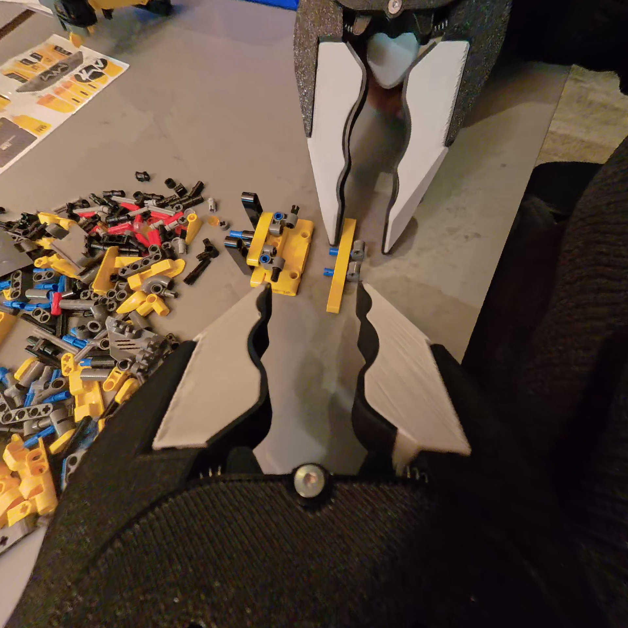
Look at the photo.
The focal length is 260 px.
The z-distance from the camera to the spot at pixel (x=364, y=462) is 58 mm.
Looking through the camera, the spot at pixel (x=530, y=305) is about 158 mm away.
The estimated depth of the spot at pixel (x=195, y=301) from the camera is 183 mm.
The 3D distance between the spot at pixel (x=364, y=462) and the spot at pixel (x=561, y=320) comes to 136 mm.
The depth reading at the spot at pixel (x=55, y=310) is 178 mm.
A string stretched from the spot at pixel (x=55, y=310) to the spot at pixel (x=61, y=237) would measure 57 mm.
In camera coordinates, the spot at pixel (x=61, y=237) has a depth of 193 mm.
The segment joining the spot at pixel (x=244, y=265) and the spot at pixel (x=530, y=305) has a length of 177 mm.
